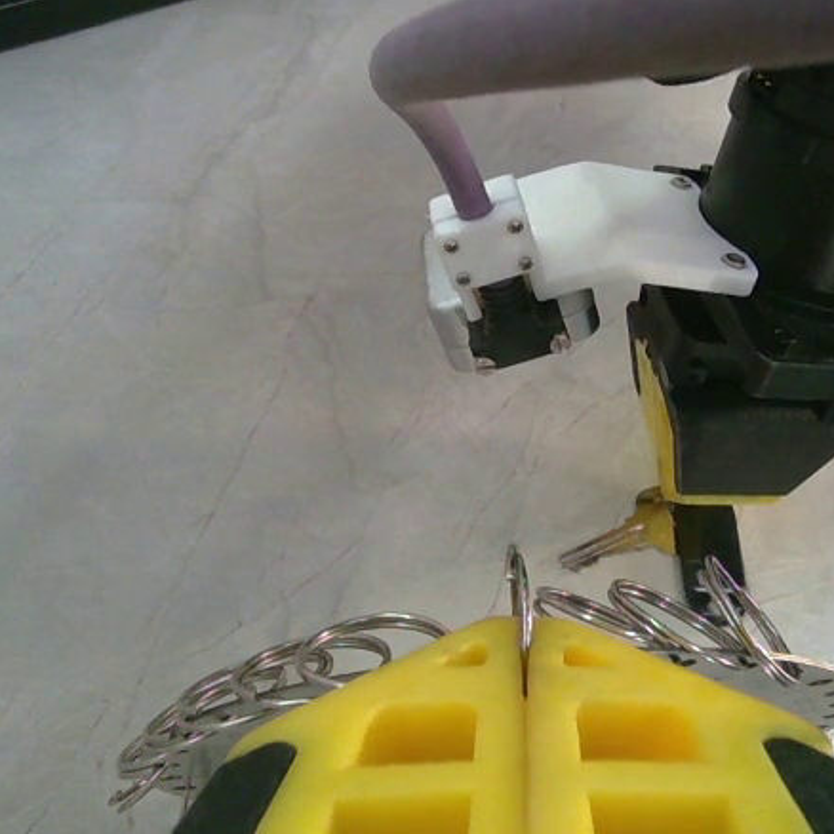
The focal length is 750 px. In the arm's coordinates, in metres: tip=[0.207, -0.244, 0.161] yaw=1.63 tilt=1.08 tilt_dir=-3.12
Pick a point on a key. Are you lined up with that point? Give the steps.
Key: at (652, 528)
Going straight down, the gripper lands at: (485, 805)
Error right in the picture: about 0.055 m
Error up in the picture: about 0.084 m
Picture right, in the arm's axes = (cos(yaw), sin(yaw)) = (cos(1.63), sin(1.63)) = (-0.059, 0.998)
Picture up, in the arm's axes = (-sin(yaw), cos(yaw)) = (-0.998, -0.059)
Move = error right * picture right + error up * picture up = 0.055 * (-0.059, 0.998) + 0.084 * (-0.998, -0.059) = (-0.087, 0.050) m
New position = tip + move = (0.207, -0.244) + (-0.087, 0.050) = (0.120, -0.194) m
Length of the move = sqrt((-0.087)^2 + 0.050^2) = 0.100 m
Lined up (within 0.02 m)? 0.100 >= 0.02, so no
